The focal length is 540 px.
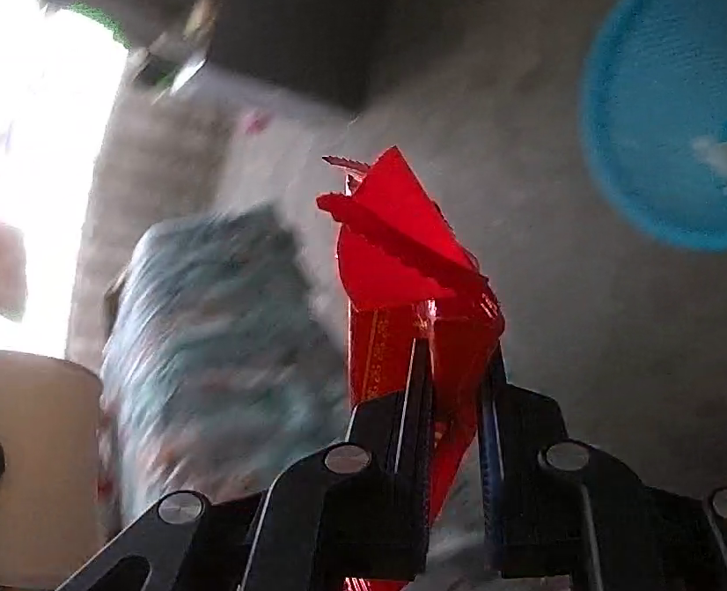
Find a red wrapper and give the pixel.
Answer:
[407,276]

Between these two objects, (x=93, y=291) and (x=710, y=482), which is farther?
(x=93, y=291)

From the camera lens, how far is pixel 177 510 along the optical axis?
0.250 ft

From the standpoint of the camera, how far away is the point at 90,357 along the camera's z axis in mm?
2454

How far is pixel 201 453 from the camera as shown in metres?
0.320

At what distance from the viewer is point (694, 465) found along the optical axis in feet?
1.618

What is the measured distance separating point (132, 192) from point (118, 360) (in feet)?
6.715

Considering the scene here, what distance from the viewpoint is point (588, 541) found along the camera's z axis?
62 mm

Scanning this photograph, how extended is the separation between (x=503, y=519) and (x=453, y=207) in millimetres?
869

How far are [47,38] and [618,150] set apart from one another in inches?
98.98

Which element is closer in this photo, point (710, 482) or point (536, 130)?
point (710, 482)

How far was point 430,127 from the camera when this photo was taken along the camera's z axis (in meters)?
1.002

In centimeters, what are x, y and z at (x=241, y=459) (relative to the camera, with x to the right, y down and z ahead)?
(-7.6, 10.0, 31.7)

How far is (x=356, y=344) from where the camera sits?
0.127m

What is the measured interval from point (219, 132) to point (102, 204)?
66.6cm

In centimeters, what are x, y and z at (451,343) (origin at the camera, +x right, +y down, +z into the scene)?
(1.7, 0.9, 10.4)

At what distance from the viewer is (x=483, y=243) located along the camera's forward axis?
2.750 ft

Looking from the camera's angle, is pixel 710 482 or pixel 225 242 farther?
pixel 225 242
